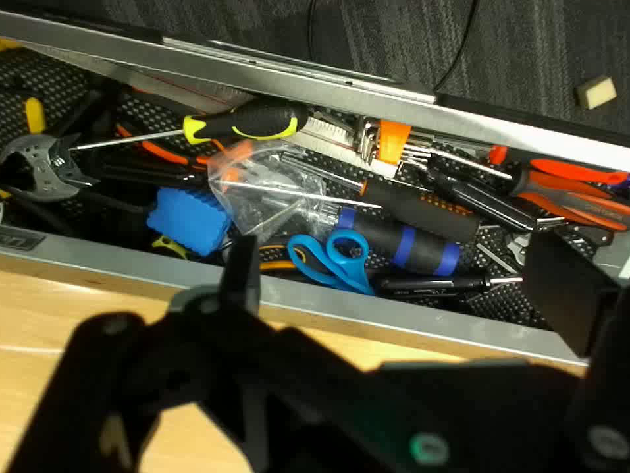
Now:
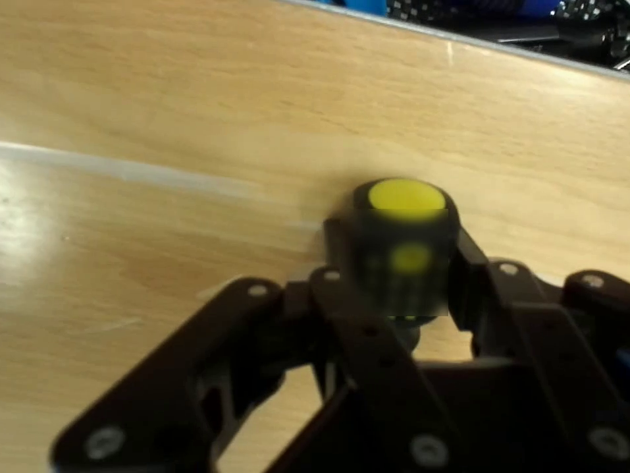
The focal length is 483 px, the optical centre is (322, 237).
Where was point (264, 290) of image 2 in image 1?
on the gripper
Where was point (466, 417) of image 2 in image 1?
on the gripper
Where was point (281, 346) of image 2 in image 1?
moved
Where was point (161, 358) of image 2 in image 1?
on the gripper
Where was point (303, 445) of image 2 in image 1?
on the gripper
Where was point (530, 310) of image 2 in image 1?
on the gripper
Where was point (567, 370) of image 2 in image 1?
on the gripper
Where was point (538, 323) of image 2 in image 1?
on the gripper
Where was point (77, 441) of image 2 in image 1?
on the gripper
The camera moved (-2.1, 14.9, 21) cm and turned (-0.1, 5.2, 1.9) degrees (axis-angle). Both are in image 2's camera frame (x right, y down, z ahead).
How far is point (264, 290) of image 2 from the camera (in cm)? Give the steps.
Match in image 1: it moves with the camera, so can't triangulate
Depth by eye ≈ 11.7 cm
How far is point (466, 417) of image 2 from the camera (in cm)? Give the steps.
Match in image 1: it moves with the camera, so can't triangulate
Depth by eye ≈ 8.1 cm
